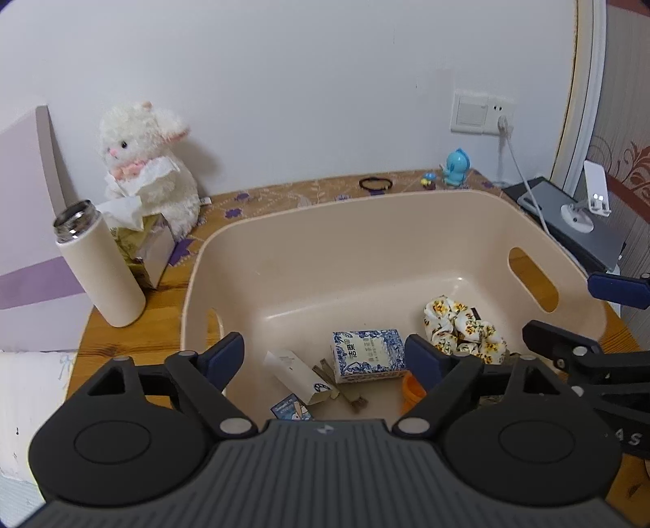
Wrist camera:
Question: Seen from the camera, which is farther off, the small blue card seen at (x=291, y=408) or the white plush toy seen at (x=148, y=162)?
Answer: The white plush toy.

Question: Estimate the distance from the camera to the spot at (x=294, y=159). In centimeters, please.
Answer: 53cm.

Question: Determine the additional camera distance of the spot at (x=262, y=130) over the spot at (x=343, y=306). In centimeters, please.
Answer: 16cm.

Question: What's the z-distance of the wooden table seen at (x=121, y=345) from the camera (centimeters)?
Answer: 29cm.

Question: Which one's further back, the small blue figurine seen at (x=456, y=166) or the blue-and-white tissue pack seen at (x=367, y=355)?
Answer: The small blue figurine.

